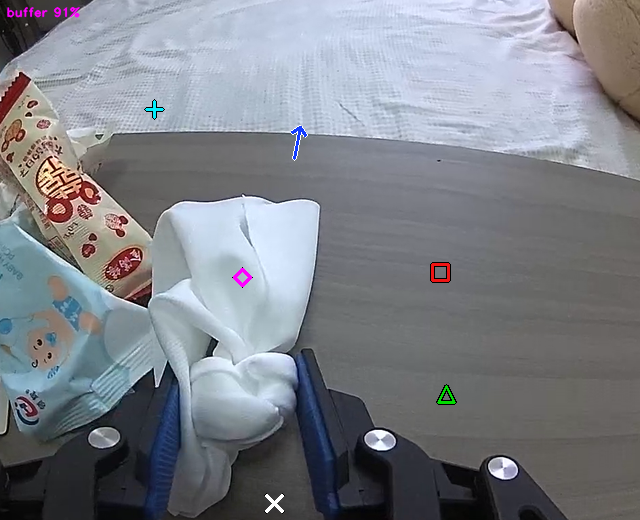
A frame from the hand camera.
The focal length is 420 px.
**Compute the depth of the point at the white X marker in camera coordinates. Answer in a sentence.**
From the viewpoint of this photo, the point at the white X marker is 11.5 cm away.

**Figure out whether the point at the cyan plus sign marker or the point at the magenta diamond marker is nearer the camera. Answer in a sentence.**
Looking at the point at the magenta diamond marker and the point at the cyan plus sign marker, what sits nearer the lens is the point at the magenta diamond marker.

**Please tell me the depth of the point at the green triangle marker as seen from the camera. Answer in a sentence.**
In this image, the depth of the point at the green triangle marker is roughly 13.5 cm.

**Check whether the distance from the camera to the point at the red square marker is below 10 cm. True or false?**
false

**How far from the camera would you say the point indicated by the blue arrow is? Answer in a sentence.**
The point indicated by the blue arrow sits 37.5 cm from the camera.

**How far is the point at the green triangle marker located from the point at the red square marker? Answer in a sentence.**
A string stretched from the point at the green triangle marker to the point at the red square marker would measure 5.0 cm.

